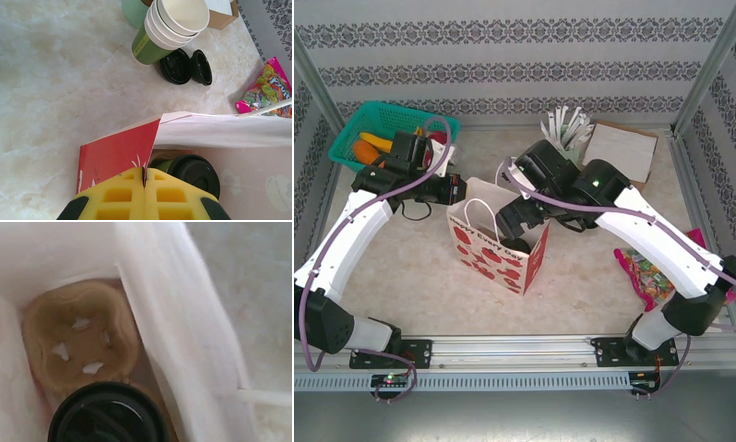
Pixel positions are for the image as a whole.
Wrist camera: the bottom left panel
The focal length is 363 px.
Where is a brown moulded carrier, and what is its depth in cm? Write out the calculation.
Position in the image: (78, 340)
Edge pixels: (26, 354), (134, 322)
Span in the image = √((134 − 26)² + (354 − 322)²) = 113 px
Physical span ≈ 10.5 cm
Distance = focal length × physical span / span in the image = 363 × 10.5 / 113 = 33.7 cm
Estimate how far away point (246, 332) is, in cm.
38.0
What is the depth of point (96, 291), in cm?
32.9
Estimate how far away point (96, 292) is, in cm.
33.0
